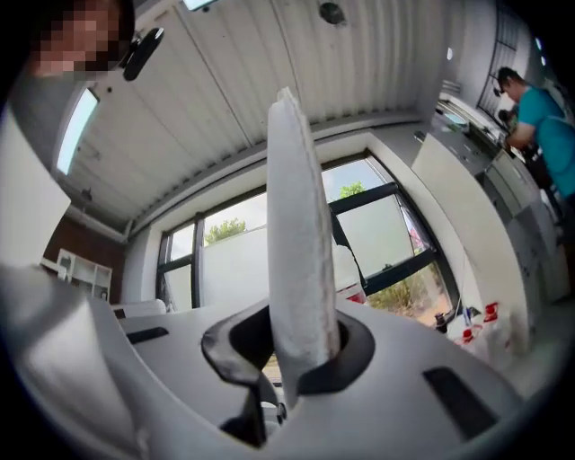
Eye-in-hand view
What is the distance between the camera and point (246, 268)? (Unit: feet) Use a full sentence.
By my estimate, point (246, 268) is 4.3 feet from the camera.

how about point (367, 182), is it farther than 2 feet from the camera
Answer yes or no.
yes

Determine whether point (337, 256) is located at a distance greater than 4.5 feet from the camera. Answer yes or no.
no

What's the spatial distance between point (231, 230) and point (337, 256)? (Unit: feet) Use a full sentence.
A string stretched from point (231, 230) to point (337, 256) would measure 4.5 feet.

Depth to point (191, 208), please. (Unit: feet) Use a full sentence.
The z-distance from the camera to point (191, 208) is 5.3 feet.

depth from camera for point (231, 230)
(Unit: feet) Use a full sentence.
The camera is separated from point (231, 230) by 5.1 feet.

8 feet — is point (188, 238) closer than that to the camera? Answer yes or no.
yes

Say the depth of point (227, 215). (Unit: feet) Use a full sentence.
Looking through the camera, point (227, 215) is about 5.5 feet away.

